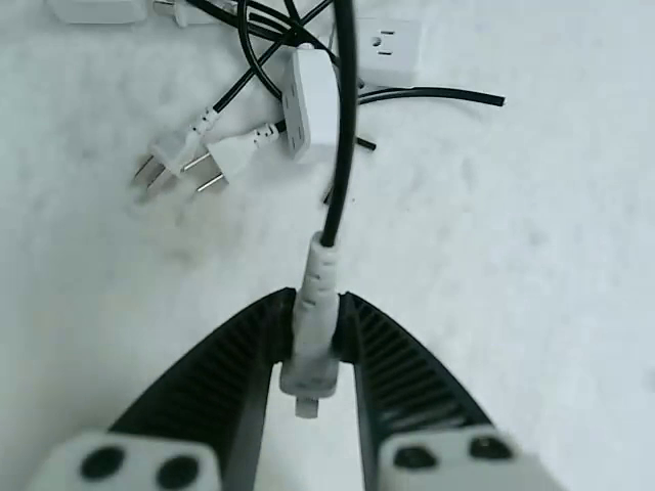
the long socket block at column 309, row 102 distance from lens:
214mm.
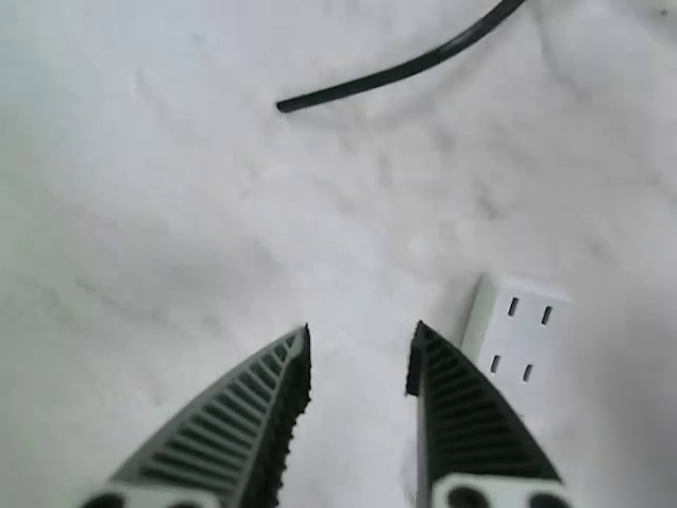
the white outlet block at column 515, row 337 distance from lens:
180mm.
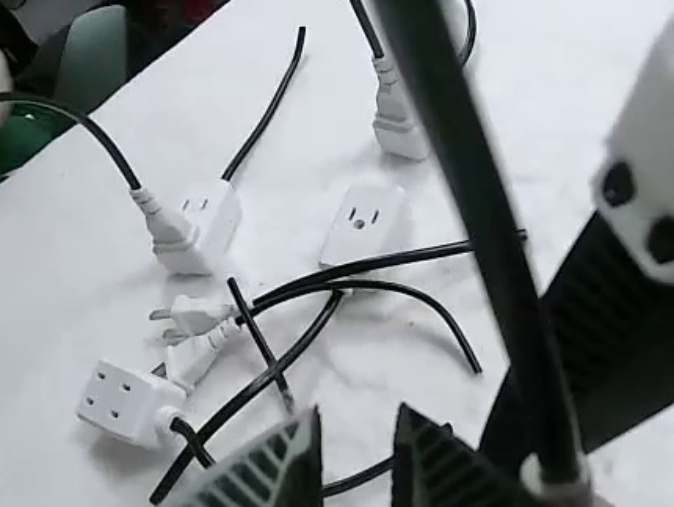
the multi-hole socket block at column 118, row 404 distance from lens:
274mm.
